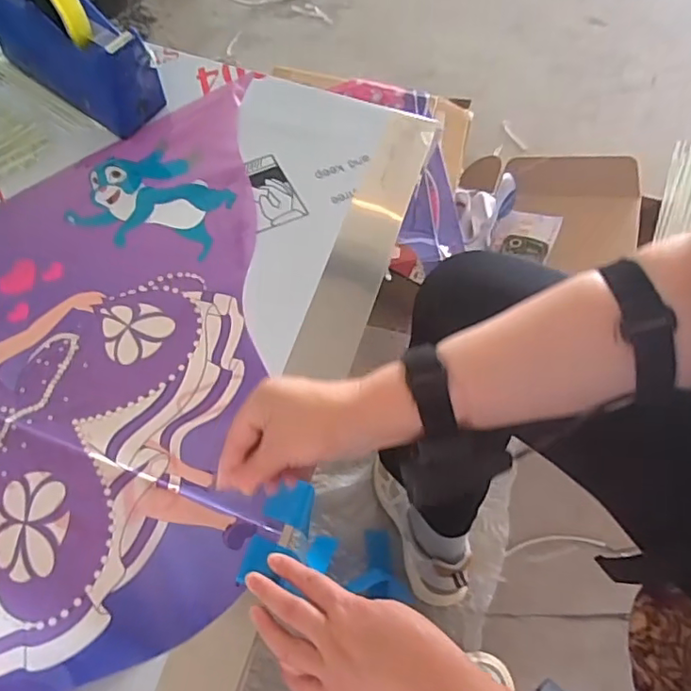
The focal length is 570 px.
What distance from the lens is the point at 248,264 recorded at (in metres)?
0.568

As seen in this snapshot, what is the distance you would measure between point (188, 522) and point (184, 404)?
0.105 metres

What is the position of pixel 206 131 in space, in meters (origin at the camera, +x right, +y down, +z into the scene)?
(-0.155, -0.235, 0.631)

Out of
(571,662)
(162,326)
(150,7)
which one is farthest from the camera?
(150,7)

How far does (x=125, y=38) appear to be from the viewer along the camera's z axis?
1.809ft

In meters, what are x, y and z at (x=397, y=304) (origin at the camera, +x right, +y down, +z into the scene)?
(0.085, -0.068, 1.027)

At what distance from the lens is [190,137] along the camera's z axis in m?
0.625

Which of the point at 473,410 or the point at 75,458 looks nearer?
the point at 473,410

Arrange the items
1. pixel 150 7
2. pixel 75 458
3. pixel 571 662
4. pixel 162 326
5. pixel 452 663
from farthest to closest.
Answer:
pixel 150 7 > pixel 571 662 > pixel 162 326 > pixel 75 458 > pixel 452 663

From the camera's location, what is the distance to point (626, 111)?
1292 millimetres

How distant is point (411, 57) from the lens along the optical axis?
136.9 cm

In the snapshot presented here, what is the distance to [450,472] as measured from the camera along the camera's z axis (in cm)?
39.3

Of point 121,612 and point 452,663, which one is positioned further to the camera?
point 121,612

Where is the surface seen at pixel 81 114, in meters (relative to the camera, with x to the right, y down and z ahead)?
(-0.295, -0.256, 0.619)

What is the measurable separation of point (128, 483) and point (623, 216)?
1056mm

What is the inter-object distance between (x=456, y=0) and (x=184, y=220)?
1.136m

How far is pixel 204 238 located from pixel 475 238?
642 millimetres

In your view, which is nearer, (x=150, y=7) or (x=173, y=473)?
(x=173, y=473)

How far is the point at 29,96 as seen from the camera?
0.623 m

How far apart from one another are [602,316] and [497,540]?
0.618 meters

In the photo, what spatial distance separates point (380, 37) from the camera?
1.374 meters

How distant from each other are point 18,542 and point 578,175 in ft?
3.676

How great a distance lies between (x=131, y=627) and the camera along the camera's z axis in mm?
413
